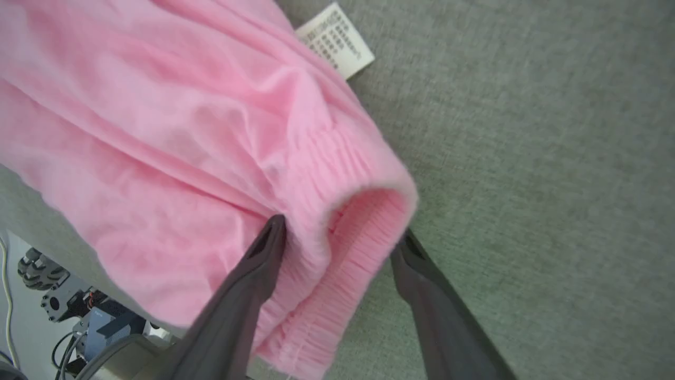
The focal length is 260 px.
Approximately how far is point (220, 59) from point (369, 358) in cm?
14.2

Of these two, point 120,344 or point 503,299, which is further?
point 120,344

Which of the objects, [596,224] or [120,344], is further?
[120,344]

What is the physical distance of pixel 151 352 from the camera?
1.115 feet

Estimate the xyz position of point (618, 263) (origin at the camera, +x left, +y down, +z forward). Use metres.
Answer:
(-0.106, 0.027, 0.091)

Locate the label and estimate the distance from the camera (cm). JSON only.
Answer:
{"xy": [336, 39], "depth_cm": 9.7}

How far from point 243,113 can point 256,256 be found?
0.050m

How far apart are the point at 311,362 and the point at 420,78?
11.7 centimetres

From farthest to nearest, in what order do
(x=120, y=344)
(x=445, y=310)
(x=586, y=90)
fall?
(x=120, y=344), (x=586, y=90), (x=445, y=310)

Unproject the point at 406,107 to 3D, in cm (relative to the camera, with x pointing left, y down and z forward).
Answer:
(-2.7, -3.1, 9.8)

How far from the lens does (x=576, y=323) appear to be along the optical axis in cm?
9.8

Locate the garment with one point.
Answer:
(174,147)

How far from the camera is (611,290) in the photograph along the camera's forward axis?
9.3 centimetres

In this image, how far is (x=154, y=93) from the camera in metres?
0.101

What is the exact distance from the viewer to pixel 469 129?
0.094 metres

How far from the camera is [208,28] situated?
0.094 metres

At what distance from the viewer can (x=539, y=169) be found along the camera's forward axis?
9.2cm

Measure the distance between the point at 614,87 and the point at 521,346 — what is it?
0.104 m

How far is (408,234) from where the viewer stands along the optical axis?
9.0 centimetres
